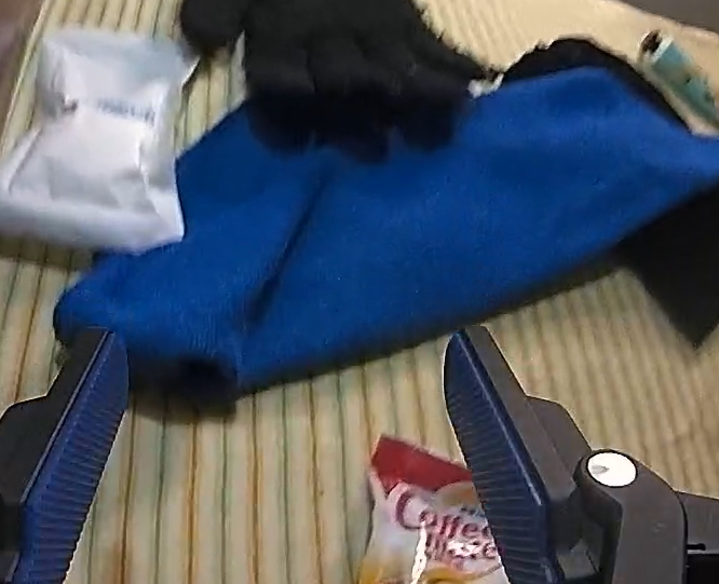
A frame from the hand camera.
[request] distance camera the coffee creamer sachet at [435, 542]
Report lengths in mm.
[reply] Approximately 181 mm.
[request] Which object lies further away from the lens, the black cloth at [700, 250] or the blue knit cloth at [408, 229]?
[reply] Farther: the black cloth
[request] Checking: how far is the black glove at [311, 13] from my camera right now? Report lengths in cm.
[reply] The depth is 29 cm.
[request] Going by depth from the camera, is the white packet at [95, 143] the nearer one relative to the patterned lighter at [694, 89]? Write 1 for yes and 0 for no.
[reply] 1
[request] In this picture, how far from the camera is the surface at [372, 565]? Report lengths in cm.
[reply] Its depth is about 17 cm.
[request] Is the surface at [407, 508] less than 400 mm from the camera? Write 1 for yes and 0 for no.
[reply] 1
